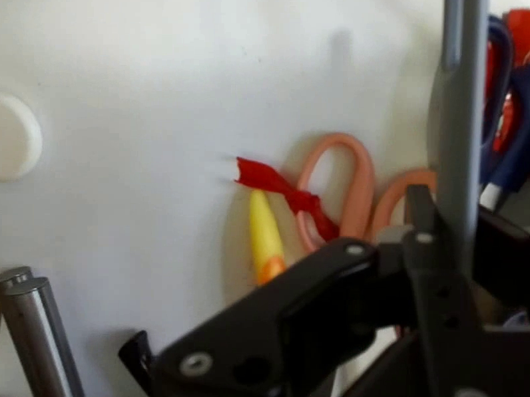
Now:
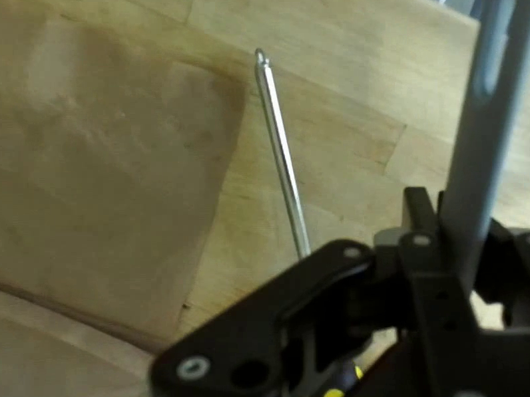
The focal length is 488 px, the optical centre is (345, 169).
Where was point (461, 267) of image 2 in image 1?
on the gripper
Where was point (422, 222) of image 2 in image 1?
on the gripper
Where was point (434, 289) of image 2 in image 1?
on the gripper
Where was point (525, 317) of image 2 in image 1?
on the gripper
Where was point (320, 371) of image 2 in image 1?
on the gripper
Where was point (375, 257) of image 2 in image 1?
on the gripper
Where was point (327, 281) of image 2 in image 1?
on the gripper
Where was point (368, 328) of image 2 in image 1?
on the gripper
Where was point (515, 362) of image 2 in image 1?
on the gripper
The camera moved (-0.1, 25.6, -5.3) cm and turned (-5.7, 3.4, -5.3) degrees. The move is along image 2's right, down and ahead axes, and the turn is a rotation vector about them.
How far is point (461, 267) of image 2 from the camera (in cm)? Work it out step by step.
In image 1: it moves with the camera, so can't triangulate
Depth ≈ 13.9 cm
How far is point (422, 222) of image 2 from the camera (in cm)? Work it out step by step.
In image 1: it moves with the camera, so can't triangulate
Depth ≈ 14.2 cm
